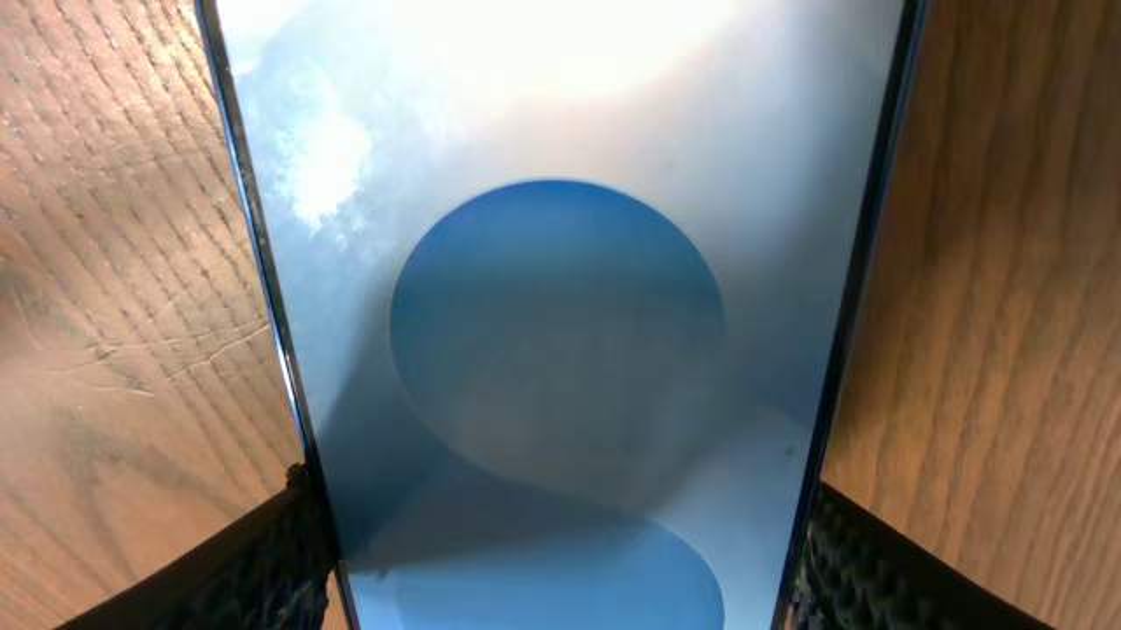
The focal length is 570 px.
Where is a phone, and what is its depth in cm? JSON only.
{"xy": [563, 181], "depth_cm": 7.2}
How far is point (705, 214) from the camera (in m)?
0.073
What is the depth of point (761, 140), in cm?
7.0
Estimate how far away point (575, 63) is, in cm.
6.7
